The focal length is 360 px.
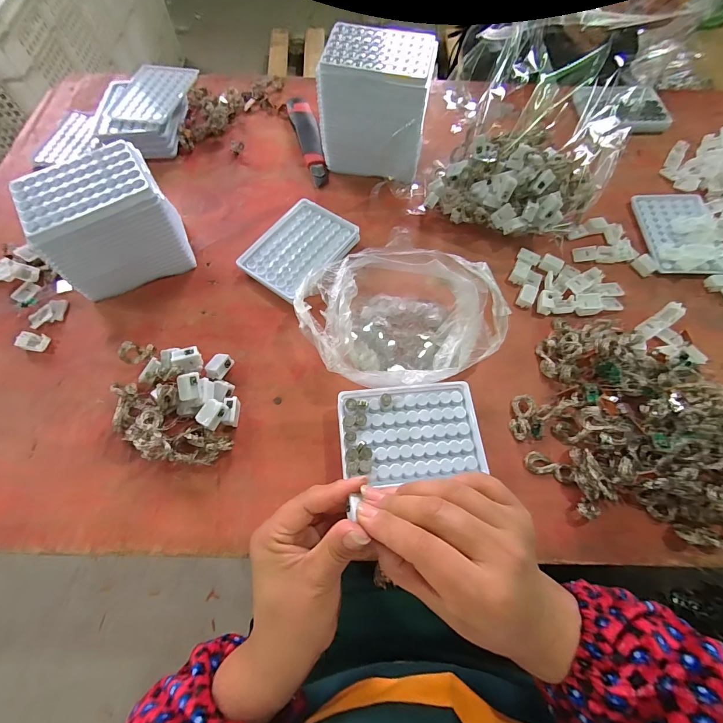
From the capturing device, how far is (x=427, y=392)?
1.172 feet

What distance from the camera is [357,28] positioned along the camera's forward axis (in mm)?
437

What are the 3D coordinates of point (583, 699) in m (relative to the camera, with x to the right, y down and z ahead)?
(0.126, 0.192, 0.203)

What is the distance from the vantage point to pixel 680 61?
110.1 cm

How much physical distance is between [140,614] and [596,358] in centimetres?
95.3

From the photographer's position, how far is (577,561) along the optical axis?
1.064 ft

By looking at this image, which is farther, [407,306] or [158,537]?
[407,306]

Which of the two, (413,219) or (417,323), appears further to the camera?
(413,219)

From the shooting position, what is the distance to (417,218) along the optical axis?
0.491 metres

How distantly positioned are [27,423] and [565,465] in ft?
1.787

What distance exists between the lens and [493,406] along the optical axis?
386 mm

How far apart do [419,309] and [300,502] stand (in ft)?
0.870

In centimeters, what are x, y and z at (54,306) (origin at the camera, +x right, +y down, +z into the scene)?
(-35.9, -6.4, 41.9)

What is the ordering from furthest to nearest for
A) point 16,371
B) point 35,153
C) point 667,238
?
1. point 35,153
2. point 667,238
3. point 16,371

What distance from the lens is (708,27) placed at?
1.417 metres

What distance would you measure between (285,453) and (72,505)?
0.668 feet

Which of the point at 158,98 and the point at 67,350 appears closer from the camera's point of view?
the point at 67,350

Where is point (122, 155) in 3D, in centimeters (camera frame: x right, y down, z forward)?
(-25.1, -21.6, 37.8)

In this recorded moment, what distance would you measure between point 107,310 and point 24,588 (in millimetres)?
741

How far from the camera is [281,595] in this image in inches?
9.01

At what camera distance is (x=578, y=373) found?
1.282ft

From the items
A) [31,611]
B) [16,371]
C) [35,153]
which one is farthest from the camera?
[31,611]

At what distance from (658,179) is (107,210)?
28.49 inches
